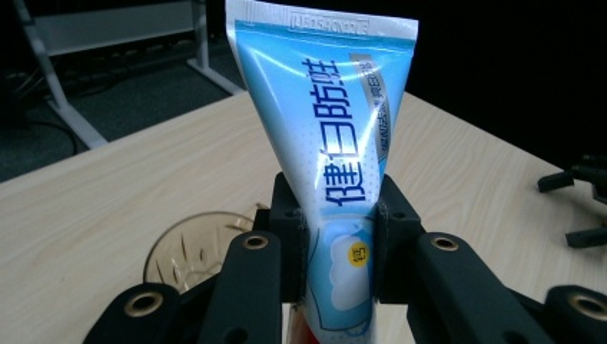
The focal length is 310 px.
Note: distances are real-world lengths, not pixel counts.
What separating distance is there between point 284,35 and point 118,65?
209.0 cm

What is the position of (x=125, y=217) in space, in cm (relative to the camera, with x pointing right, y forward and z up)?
(-17.9, 30.9, -4.5)

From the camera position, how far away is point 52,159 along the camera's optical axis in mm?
1211

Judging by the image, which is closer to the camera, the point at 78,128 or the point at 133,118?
the point at 78,128

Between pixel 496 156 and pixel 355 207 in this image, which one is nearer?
pixel 355 207

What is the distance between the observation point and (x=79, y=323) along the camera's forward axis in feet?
0.773

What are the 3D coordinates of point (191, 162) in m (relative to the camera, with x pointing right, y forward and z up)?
(-0.137, 0.377, 0.012)

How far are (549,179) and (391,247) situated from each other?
1.569ft

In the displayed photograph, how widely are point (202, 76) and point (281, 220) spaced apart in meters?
1.937

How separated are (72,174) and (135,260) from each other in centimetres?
14.1

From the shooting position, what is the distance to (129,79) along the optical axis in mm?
1697

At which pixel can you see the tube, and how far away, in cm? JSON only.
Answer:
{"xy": [337, 178], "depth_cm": 8.3}

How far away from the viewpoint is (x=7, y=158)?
3.878 ft

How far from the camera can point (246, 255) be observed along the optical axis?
66mm

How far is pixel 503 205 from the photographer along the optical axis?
41.3 centimetres

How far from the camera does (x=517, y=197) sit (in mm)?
430

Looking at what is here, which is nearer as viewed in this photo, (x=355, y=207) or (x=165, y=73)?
(x=355, y=207)

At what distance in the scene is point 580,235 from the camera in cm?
35.7
